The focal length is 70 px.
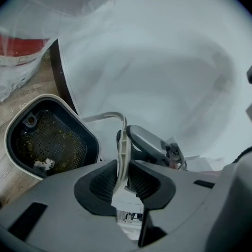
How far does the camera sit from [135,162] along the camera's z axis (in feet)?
0.316

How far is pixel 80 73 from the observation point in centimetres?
24.9

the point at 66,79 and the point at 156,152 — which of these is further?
the point at 66,79

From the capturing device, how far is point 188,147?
0.359 meters

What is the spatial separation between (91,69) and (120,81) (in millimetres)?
131

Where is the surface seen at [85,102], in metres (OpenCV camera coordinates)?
(-0.194, -0.116, 0.319)

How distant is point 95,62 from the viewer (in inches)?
8.77

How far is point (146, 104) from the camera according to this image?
0.284 metres

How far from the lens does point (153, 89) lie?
251 millimetres

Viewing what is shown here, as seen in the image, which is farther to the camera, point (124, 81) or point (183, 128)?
point (183, 128)

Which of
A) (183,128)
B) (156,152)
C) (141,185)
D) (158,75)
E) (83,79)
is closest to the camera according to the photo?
(141,185)

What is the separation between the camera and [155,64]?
0.671 feet

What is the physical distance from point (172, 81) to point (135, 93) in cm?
14.6

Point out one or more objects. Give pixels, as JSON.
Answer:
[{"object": "fine metal mesh", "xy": [57, 140]}]

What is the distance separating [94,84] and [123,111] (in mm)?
170

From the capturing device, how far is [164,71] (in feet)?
0.690

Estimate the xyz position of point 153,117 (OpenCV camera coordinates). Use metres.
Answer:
(0.118, -0.039, 0.306)

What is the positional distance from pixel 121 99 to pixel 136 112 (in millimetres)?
84
